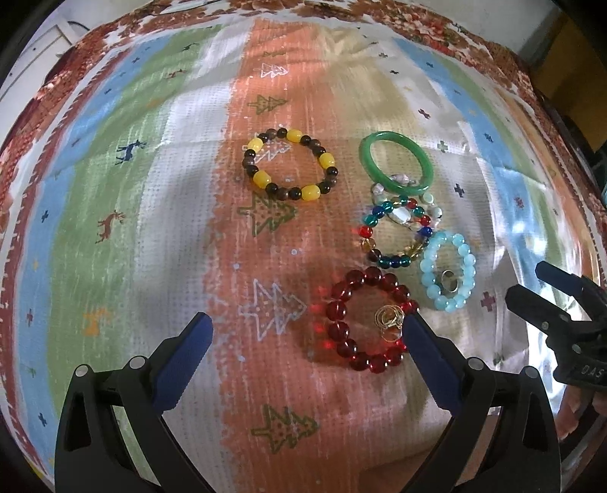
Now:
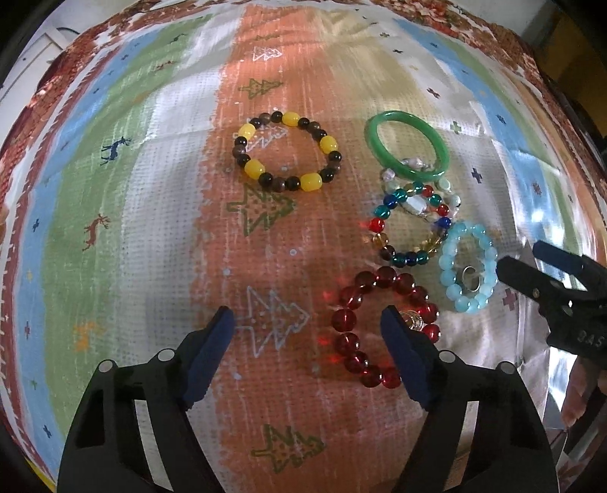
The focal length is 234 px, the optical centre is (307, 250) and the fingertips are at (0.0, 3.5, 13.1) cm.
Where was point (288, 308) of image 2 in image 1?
[288, 299]
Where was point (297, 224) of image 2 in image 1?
[298, 228]
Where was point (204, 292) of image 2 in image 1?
[216, 283]
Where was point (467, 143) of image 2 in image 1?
[452, 161]
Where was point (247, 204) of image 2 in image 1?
[255, 209]
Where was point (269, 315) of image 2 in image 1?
[272, 304]
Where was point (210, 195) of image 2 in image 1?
[222, 199]
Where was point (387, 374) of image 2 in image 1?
[373, 360]
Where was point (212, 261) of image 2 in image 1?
[223, 256]
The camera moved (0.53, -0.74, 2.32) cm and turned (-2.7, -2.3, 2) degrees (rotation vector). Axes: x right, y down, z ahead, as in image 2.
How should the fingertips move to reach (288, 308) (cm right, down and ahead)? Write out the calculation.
In image 1: (288, 299)
Lens distortion: small
Corrected for the turn = (288, 299) rotated by (2.7, 2.3, -2) degrees = (299, 288)
Parallax in y = 288 - 308 = -20 px
Pixels from centre = 288 - 250 = 38 px
Depth = (focal length * move down - pixels from centre * move ahead) / parallax = (234 * (-0.74) - 38 * 2.32) / (-20) = (-173.16 - 88.16) / (-20) = -261.32 / (-20) = 13.1 cm
Right of the camera = (x - centre x) * depth / focal length = (288 - 307) * 13.1 / 234 = -1.1 cm
Down from the camera = (y - centre y) * depth / focal length = (308 - 250) * 13.1 / 234 = 3.2 cm
Offset = (right, down, depth) - fingertips = (-1.1, 3.2, 13.1) - (0.0, 3.5, 13.1) = (-1.1, -0.3, 0.0) cm
Between the fingers? yes
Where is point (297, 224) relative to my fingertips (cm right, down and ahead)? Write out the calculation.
In image 1: (298, 228)
Lens distortion: small
Corrected for the turn = (298, 228) rotated by (2.7, 2.3, -2) degrees = (306, 217)
Parallax in x = 306 - 297 = 9 px, too small to triangulate
Depth by eye ≈ 14.2 cm
Right of the camera = (x - centre x) * depth / focal length = (297 - 307) * 14.2 / 234 = -0.6 cm
Down from the camera = (y - centre y) * depth / focal length = (224 - 250) * 14.2 / 234 = -1.6 cm
Offset = (right, down, depth) - fingertips = (-0.6, -1.6, 14.2) - (0.0, 3.5, 13.1) = (-0.6, -5.1, 1.1) cm
Between the fingers? no
